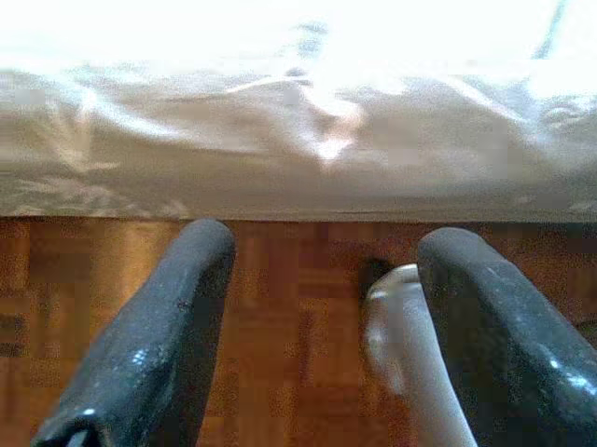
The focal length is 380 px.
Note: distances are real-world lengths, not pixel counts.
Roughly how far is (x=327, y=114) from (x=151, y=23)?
0.116 m

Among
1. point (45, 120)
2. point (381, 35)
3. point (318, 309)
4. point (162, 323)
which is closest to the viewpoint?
point (162, 323)

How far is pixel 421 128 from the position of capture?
234 mm

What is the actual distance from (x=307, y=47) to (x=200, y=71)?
65mm

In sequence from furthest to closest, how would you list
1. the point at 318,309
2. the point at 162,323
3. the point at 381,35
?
the point at 318,309, the point at 381,35, the point at 162,323

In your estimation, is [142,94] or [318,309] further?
[318,309]

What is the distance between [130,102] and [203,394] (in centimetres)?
21.3

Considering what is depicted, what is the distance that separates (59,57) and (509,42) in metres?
0.266

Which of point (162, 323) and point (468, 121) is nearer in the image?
point (162, 323)

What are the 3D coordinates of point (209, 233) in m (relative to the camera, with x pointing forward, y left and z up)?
(0.092, 0.022, -0.002)

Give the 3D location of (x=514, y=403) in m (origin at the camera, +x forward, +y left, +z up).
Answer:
(0.061, -0.036, -0.030)

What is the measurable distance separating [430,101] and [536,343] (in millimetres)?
196

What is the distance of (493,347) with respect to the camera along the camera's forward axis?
6.6 centimetres

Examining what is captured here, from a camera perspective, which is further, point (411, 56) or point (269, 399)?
point (269, 399)

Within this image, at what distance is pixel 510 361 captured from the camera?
2.42 inches

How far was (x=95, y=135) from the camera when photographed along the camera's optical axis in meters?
0.249

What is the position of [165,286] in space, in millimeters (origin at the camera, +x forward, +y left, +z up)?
(68, 24, -11)

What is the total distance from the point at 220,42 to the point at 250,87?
30 mm

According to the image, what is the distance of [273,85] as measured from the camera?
225 millimetres

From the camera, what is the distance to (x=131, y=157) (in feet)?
0.866

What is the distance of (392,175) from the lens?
26.5 cm

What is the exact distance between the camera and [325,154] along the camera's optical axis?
253 mm

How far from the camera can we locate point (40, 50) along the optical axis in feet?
0.732
